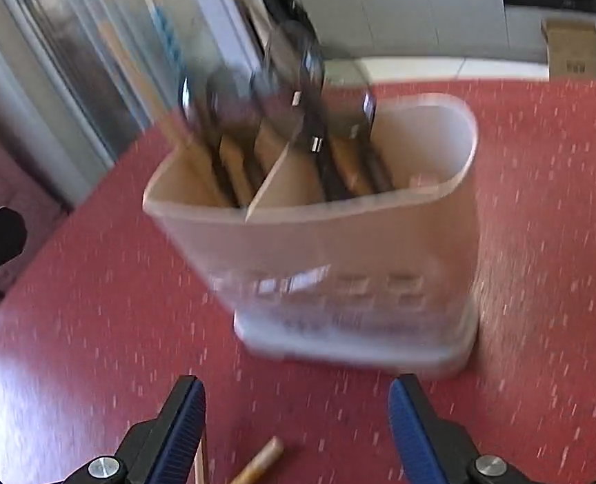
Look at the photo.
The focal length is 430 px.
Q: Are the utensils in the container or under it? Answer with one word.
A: In
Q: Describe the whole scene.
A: A pale plastic holder filled with dark and wooden-looking utensils stands on a red surface with light flecks. Two gripper fingers reach in from the bottom edge, with thin light-brown sticks lying between them. Part of a brown box is visible in the background at the top right, and the picture is somewhat blurry.
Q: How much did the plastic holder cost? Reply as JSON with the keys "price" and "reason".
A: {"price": null, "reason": "The photo can't show what the holder cost."}
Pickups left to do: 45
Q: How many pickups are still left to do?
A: 45 pickups
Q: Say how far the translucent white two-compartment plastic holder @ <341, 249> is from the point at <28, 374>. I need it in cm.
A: 35.5 cm
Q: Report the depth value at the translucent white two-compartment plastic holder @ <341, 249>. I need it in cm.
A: 17.2 cm
